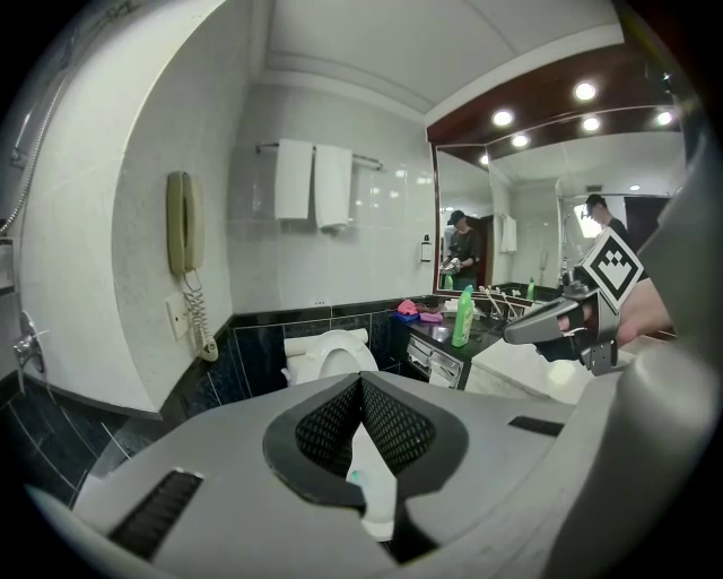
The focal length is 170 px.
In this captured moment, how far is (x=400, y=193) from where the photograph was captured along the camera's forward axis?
918 millimetres

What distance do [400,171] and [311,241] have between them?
0.689m

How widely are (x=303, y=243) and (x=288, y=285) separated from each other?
20.2cm

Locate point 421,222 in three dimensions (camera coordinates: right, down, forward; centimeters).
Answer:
(39.7, -38.8, 100.5)

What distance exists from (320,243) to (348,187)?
291mm

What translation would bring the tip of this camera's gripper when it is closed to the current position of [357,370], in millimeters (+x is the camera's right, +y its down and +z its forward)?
(-15, 305, 540)

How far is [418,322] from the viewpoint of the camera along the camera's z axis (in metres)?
0.861

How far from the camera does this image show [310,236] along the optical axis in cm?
75.0

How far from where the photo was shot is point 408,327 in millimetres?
840

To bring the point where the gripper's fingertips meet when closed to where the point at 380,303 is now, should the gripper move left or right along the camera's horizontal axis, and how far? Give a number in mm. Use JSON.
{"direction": "right", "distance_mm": 110}

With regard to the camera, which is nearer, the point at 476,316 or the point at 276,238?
the point at 276,238

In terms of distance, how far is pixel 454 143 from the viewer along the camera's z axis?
2.956 feet

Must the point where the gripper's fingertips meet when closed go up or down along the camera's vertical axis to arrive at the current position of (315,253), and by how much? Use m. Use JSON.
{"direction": "up", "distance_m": 0.191}

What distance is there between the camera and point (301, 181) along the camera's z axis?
61.5 cm

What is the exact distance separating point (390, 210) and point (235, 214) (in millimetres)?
774

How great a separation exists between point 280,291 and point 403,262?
69.1 centimetres

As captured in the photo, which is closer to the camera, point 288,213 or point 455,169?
point 288,213

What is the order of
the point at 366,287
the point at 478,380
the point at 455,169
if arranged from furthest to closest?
the point at 455,169 > the point at 366,287 > the point at 478,380

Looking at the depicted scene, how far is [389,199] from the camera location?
0.893m

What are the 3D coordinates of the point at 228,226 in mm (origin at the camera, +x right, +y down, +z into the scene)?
(-554, -240, 596)

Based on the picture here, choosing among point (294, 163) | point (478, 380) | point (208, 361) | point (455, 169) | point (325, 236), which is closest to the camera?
point (208, 361)

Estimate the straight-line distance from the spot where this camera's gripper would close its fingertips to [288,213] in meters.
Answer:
0.663

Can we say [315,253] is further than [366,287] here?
No

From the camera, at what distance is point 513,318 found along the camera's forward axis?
766mm

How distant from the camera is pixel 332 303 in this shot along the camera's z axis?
83.7 centimetres

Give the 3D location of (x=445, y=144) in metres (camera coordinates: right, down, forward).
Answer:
(0.620, -0.999, 0.933)

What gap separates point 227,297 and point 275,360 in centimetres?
37.6
